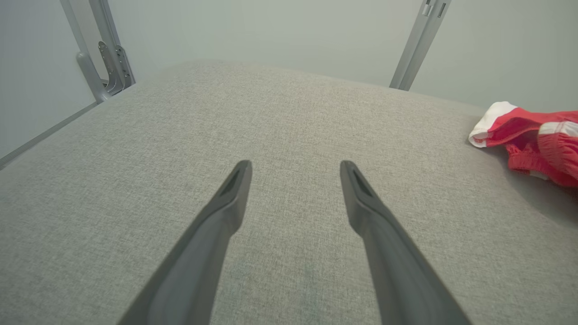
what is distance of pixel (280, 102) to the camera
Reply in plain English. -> The distance from the camera to pixel (280, 102) is 30.6 centimeters.
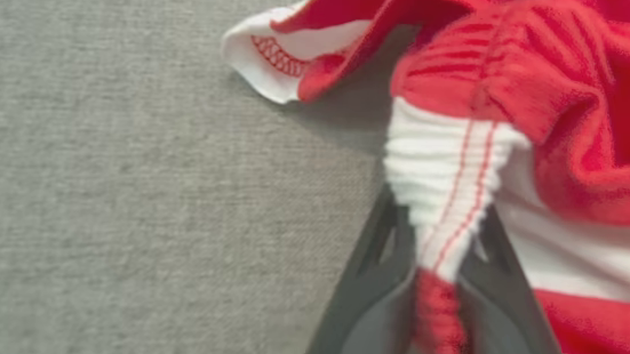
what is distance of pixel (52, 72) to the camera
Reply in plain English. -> The distance from the camera to pixel (52, 72) is 14.7 centimeters.
